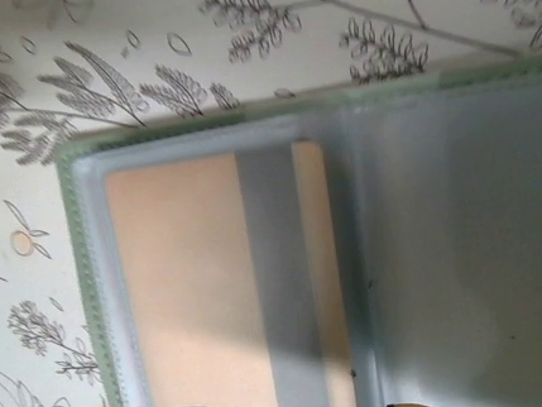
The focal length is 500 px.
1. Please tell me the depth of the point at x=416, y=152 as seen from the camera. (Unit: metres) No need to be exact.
0.10
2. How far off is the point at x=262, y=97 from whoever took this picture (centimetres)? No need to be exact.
11
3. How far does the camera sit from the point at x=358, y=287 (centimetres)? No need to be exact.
11
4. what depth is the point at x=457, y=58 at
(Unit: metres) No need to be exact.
0.10
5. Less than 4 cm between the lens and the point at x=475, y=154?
nope
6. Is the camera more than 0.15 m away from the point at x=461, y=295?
nope
